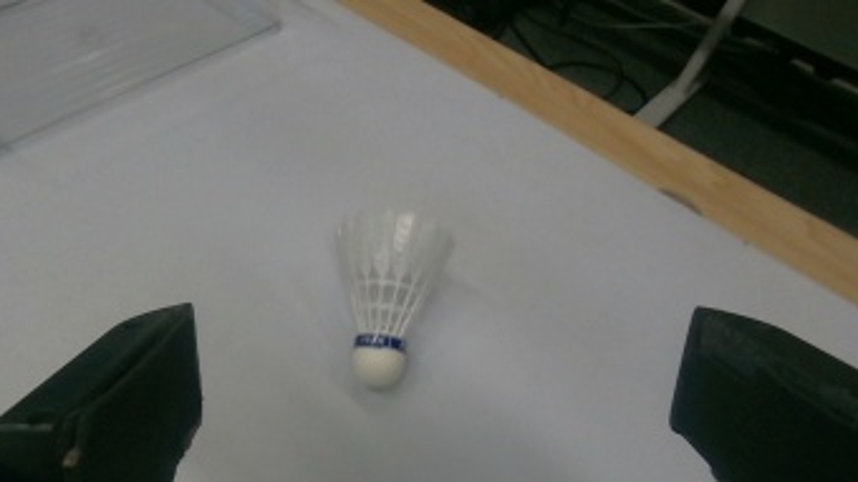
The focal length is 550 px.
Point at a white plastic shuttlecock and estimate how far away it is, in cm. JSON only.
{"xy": [394, 243], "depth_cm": 26.0}
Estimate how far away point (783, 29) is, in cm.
142.4
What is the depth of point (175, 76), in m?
0.38
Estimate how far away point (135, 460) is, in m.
0.07
